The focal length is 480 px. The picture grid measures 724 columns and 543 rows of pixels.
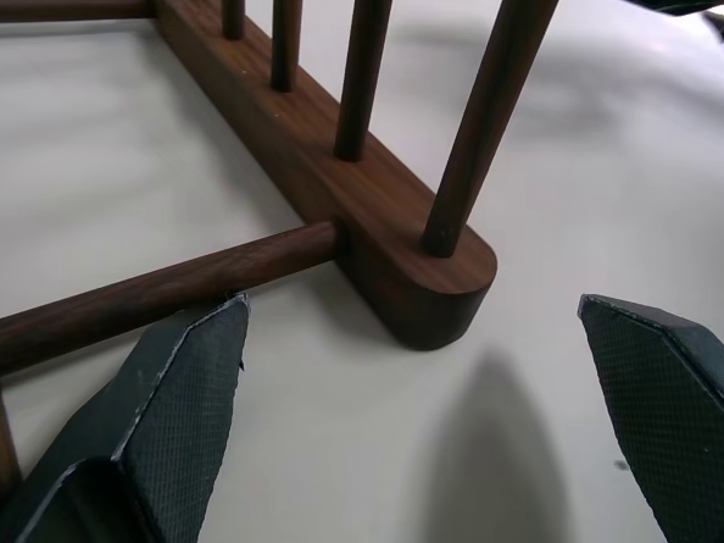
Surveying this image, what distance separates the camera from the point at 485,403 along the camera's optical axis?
0.355 ft

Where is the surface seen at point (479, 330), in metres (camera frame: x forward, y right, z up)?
(0.123, 0.030, -0.015)

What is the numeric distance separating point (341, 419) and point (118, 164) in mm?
100

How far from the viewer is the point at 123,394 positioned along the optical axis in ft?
0.205

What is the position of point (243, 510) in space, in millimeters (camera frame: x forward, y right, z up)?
(84, -21, -42)

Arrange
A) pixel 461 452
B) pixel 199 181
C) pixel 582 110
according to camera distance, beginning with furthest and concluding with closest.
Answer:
pixel 582 110, pixel 199 181, pixel 461 452

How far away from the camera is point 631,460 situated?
82 millimetres

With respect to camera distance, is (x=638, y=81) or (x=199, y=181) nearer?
(x=199, y=181)

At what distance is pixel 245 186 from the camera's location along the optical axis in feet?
0.478

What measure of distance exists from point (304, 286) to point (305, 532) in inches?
2.25

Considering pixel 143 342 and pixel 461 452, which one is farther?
pixel 461 452

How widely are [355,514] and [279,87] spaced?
0.122 meters

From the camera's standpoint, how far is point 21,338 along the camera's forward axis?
0.086 m

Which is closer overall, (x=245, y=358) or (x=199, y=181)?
(x=245, y=358)

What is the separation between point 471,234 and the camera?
112 mm

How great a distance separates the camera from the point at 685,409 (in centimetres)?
6.7

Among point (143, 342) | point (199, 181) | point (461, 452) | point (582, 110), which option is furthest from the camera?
point (582, 110)

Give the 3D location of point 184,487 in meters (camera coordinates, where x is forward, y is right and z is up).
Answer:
(0.067, -0.025, -0.030)

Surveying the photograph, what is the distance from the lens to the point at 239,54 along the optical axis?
163 mm

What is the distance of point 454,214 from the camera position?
98mm

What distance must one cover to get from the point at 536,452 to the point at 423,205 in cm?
6.1

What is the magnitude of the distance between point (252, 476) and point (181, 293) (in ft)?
0.120
